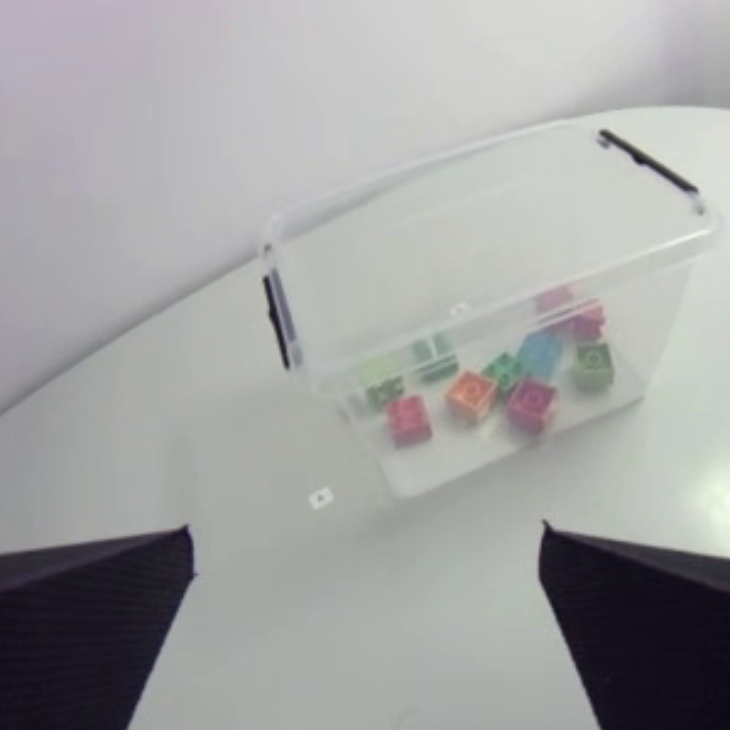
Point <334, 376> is 17.3cm above the table.
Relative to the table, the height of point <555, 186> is 12.7cm.
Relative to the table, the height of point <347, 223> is 15.2cm.
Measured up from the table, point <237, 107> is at 19.4cm.
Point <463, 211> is 12.9cm above the table.
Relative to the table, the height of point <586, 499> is 0.0cm.
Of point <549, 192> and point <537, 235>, point <549, 192> is higher.
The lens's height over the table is 37.2cm.
